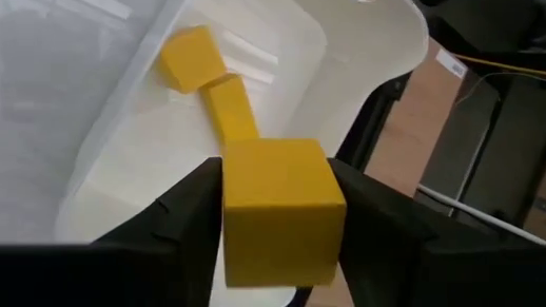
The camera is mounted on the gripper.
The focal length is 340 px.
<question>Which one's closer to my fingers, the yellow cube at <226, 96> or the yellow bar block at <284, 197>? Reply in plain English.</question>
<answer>Should be the yellow bar block.</answer>
